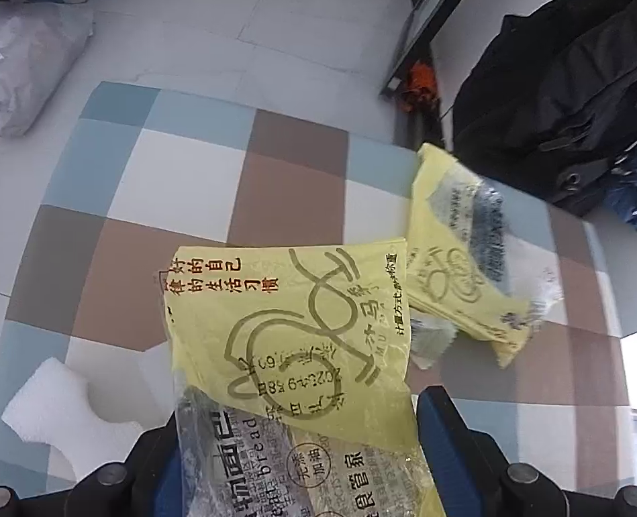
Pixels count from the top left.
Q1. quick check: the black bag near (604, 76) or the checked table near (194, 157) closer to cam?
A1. checked table

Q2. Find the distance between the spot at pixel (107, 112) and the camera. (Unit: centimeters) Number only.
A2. 21.6

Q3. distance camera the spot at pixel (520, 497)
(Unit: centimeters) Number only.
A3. 6.3

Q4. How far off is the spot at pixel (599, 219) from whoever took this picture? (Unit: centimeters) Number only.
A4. 44.4

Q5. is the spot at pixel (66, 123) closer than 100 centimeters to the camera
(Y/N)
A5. Y

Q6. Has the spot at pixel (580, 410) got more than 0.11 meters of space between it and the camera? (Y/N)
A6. Y

